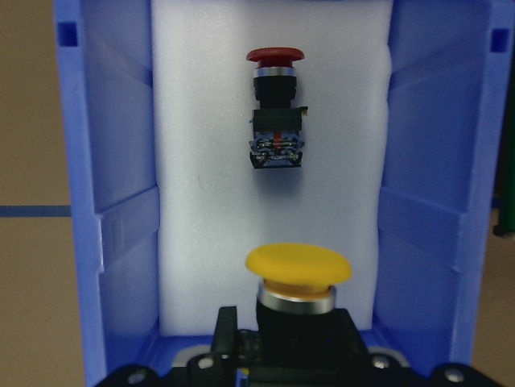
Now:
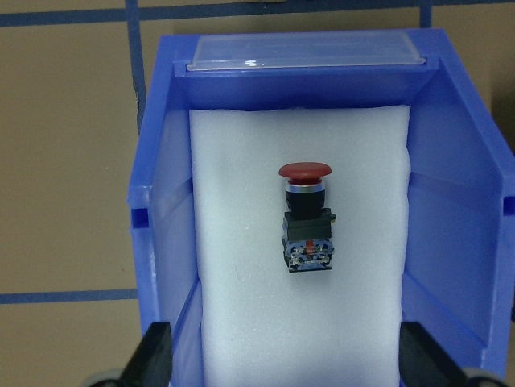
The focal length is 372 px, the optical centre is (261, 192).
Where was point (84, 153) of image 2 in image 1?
hidden
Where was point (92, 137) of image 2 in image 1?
hidden
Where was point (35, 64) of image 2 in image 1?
out of view
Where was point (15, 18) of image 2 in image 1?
out of view
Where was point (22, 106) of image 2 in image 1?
out of view
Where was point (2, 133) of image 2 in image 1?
out of view
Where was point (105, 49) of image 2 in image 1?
out of view
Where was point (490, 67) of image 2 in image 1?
out of view
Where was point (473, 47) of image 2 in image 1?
out of view
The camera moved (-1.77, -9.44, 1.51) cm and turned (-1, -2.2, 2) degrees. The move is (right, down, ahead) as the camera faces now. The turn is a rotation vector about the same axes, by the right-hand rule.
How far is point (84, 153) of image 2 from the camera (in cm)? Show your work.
Match in image 1: hidden, so can't triangulate
Depth by eye ≈ 30.3 cm
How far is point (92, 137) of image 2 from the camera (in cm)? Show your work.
Match in image 1: hidden, so can't triangulate
Depth by eye ≈ 30.1 cm
